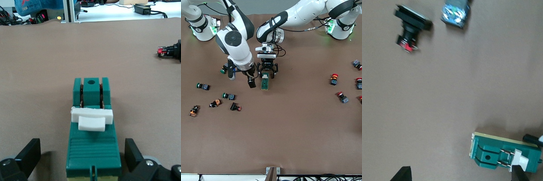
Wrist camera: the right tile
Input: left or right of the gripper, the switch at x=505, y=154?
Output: Right
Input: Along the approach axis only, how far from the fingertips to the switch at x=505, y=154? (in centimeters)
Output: 12.1 centimeters
